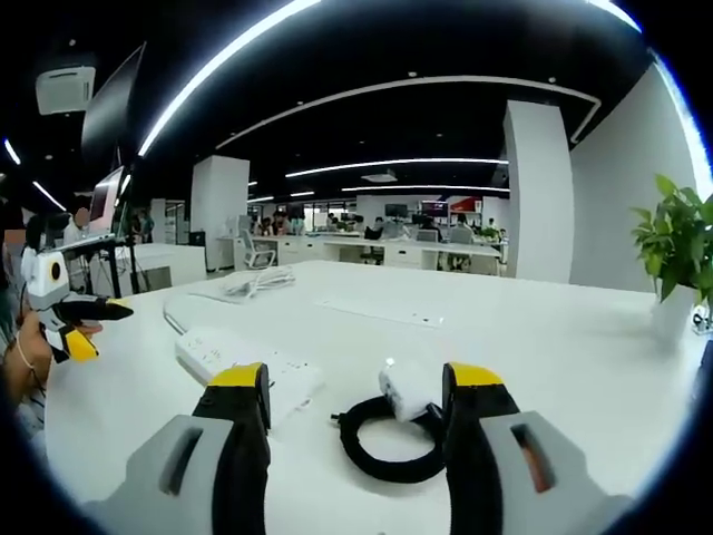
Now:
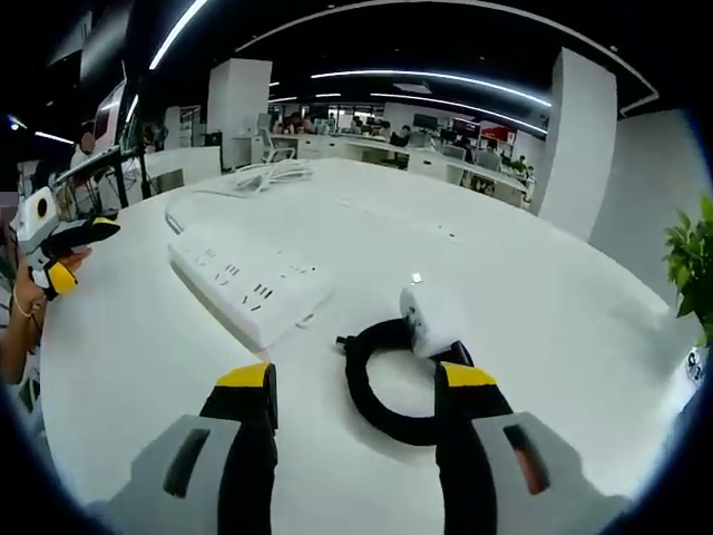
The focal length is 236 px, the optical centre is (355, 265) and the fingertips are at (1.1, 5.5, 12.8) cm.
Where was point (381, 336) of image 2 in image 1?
[367, 410]
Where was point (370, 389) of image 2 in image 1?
[361, 448]
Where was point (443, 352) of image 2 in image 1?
[422, 415]
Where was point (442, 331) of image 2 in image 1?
[415, 397]
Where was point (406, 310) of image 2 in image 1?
[384, 388]
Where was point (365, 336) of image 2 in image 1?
[354, 411]
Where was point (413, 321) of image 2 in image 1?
[390, 394]
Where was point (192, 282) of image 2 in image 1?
[200, 377]
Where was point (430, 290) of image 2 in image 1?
[399, 369]
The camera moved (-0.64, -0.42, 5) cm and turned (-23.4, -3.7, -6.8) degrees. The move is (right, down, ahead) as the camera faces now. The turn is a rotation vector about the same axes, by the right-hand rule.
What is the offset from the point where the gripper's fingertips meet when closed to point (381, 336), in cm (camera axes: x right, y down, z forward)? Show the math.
Same point in image 1: (367, 410)
Lens distortion: too large to triangulate
Depth ≈ 16.8 cm
Right of the camera ≈ 1.9 cm
Down from the camera ≈ 5.3 cm
From the fingertips = (right, down, depth) - fingertips = (1.9, 5.3, 16.8) - (1.1, 5.5, 12.8) = (0.8, -0.2, 4.0) cm
Is that point where the fingertips would close? no
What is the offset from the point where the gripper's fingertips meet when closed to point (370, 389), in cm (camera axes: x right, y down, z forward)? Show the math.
Same point in image 1: (361, 448)
Lens distortion: too large to triangulate
Depth ≈ 12.6 cm
Right of the camera ≈ 0.9 cm
Down from the camera ≈ 7.4 cm
From the fingertips = (right, down, depth) - fingertips = (0.9, 7.4, 12.6) - (1.1, 5.5, 12.8) = (-0.2, 1.9, -0.2) cm
Is that point where the fingertips would close? no
